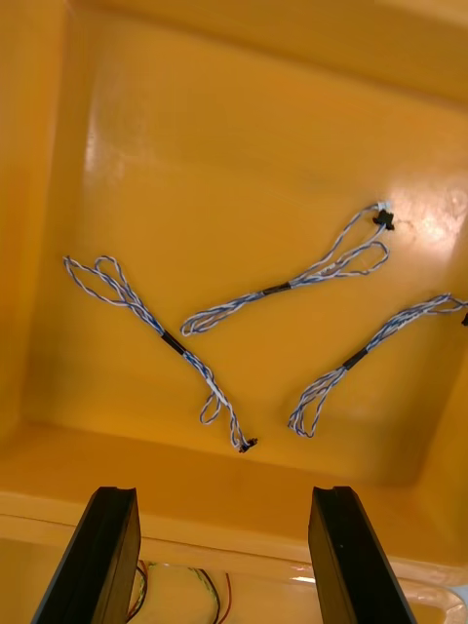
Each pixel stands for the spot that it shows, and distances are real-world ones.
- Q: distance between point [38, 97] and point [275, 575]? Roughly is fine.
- ~31 centimeters
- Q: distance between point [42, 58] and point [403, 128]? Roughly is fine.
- ~21 centimeters
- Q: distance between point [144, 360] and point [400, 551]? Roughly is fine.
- ~20 centimeters
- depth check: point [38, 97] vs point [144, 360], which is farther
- point [144, 360]
